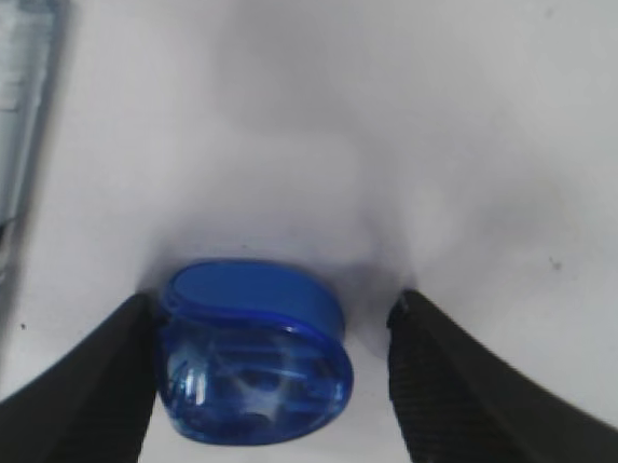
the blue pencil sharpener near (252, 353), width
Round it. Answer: The blue pencil sharpener near (252, 353) has a width of 4 centimetres.
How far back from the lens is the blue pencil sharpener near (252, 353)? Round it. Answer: Along the camera's viewing axis, the blue pencil sharpener near (252, 353) is 10 centimetres out.
